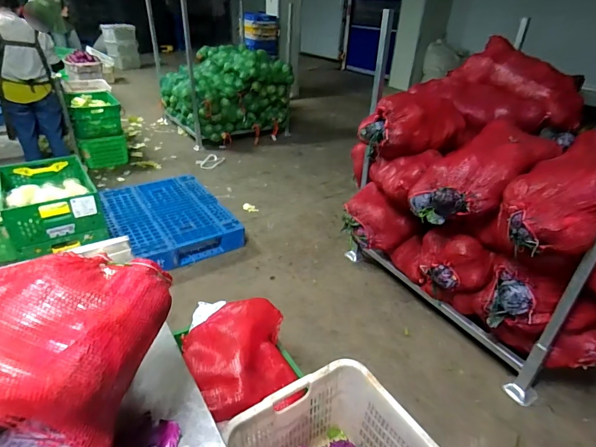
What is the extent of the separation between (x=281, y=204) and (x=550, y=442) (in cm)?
216.7

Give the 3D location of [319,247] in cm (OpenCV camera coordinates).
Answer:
(14.8, 16.4, 241.1)

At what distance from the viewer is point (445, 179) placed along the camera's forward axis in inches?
57.14

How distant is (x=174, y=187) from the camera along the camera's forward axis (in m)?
2.777

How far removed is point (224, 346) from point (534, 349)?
1228 millimetres

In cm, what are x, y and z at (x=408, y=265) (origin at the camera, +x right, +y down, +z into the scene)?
(57.9, 22.0, 188.4)

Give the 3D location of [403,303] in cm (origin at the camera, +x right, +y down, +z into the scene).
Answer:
(60.0, 45.4, 203.7)

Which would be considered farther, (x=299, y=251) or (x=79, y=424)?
(x=299, y=251)

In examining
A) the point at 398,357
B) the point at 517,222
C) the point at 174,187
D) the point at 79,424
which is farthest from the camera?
the point at 174,187

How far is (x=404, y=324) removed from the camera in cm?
189.0

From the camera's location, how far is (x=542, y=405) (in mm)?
1551

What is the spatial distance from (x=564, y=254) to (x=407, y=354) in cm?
91.3

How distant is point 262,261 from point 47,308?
184.0cm

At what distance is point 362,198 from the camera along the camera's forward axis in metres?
1.936

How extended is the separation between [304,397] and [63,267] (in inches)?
27.12

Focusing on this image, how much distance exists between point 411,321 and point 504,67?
4.478ft

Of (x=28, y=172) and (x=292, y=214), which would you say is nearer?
(x=28, y=172)

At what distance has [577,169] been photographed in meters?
1.120

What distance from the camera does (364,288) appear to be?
2.051 metres

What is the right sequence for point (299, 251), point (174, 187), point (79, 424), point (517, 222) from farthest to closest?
point (174, 187) → point (299, 251) → point (517, 222) → point (79, 424)

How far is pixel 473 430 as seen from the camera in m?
1.482

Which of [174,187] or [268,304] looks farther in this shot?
[174,187]

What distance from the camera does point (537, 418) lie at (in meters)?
1.451
